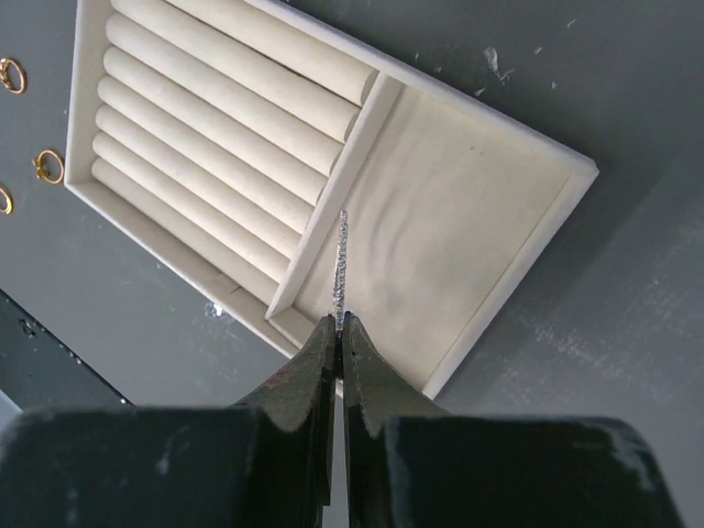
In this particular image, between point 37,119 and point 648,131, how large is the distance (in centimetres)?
34.0

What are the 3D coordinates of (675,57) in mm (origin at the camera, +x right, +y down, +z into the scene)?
(100, -65, 132)

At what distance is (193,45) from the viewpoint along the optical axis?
192 millimetres

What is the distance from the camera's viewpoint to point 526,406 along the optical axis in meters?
0.189

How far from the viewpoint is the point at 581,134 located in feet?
0.489

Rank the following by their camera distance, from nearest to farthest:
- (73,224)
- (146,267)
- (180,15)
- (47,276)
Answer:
(180,15) → (146,267) → (73,224) → (47,276)

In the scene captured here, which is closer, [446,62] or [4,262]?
[446,62]

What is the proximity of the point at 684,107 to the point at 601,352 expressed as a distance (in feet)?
0.298

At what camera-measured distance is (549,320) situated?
0.568 ft

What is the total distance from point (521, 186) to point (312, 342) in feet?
0.322

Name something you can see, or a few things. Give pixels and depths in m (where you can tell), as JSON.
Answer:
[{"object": "thin silver bracelet", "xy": [342, 265]}, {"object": "tray", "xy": [512, 281], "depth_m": 0.149}]

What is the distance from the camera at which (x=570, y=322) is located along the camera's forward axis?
170 mm

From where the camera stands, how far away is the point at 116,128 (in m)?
0.227

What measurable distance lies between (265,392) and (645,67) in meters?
0.151

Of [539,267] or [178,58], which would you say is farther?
[178,58]

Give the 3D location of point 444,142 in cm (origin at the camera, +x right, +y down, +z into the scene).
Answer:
(3.6, -4.8, 16.6)

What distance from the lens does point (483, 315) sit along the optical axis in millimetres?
159

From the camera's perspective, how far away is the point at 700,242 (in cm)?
14.3
